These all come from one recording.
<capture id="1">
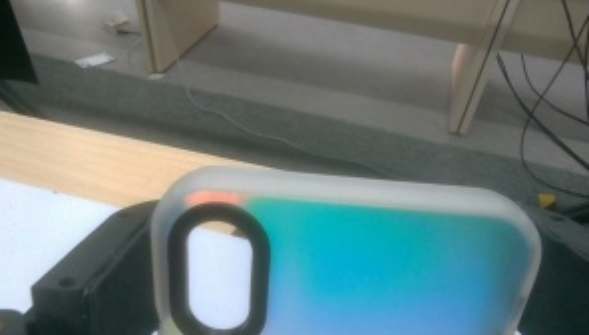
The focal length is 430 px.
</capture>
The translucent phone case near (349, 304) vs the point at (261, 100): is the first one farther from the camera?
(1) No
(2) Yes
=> 1
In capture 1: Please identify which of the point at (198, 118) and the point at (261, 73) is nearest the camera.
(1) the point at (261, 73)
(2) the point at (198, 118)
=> 2
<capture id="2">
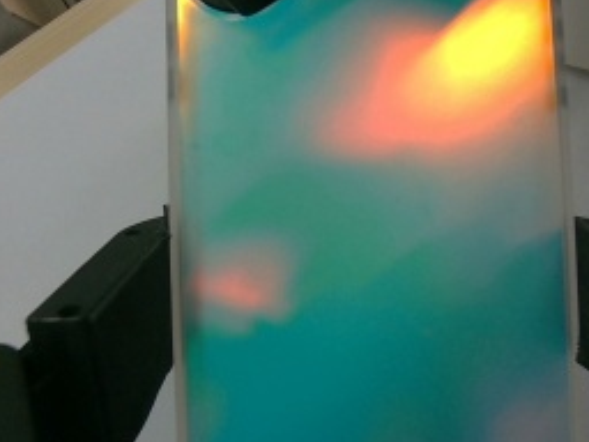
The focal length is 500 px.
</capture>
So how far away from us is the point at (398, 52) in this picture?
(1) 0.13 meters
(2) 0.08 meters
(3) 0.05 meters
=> 2
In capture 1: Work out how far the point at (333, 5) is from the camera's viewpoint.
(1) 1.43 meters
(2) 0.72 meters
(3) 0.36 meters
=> 1
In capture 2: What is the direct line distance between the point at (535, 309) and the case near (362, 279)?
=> 0.03 meters
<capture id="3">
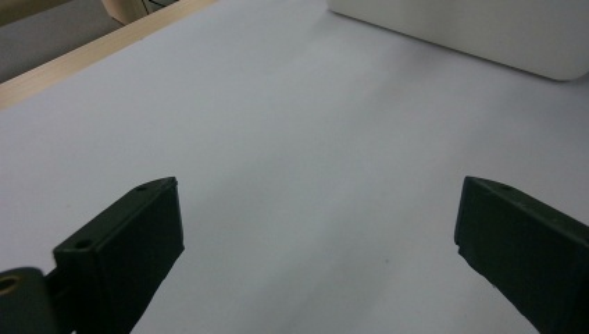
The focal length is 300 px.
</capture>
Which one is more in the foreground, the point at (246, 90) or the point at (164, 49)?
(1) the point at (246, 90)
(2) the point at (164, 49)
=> 1
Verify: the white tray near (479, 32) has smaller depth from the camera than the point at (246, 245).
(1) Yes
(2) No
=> 2
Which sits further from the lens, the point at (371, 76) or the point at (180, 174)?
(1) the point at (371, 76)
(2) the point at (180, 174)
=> 1
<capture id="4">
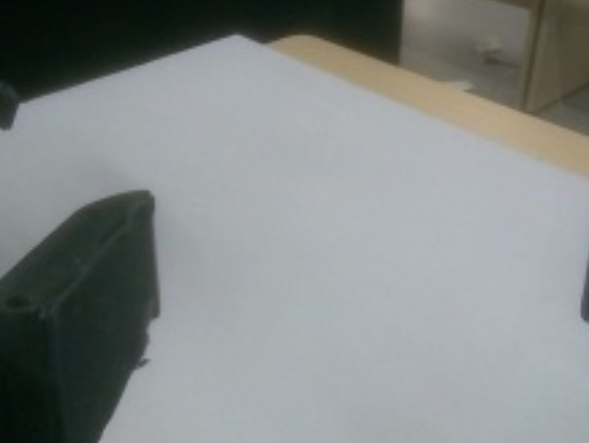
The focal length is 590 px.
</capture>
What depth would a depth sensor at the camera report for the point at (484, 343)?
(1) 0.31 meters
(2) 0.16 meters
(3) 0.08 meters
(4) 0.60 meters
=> 1
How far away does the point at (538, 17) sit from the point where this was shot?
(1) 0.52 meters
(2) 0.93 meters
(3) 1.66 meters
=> 3
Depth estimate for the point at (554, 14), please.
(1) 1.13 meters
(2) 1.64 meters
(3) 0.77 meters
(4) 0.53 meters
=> 2
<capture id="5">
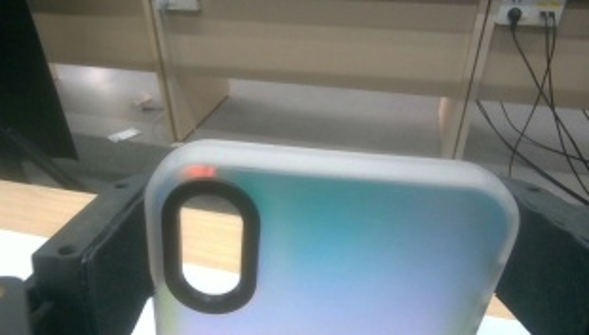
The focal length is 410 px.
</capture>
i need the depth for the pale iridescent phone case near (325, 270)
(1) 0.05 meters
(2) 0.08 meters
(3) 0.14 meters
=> 2
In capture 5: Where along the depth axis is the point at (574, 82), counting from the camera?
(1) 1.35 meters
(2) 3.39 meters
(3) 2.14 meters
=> 1
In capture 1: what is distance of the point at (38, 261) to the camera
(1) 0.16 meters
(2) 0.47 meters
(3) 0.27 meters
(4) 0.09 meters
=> 3
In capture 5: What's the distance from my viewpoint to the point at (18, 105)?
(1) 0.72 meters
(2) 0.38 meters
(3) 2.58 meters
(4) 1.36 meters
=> 4
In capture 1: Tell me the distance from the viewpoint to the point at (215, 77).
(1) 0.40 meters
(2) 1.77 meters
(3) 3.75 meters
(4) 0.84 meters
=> 2
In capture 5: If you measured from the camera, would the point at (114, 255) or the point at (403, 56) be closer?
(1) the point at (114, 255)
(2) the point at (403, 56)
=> 1
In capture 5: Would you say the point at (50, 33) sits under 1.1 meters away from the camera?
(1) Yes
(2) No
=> 2
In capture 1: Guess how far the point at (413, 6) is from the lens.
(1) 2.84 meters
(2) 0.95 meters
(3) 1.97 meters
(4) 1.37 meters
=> 4
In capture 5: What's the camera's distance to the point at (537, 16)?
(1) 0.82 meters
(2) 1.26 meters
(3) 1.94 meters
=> 2
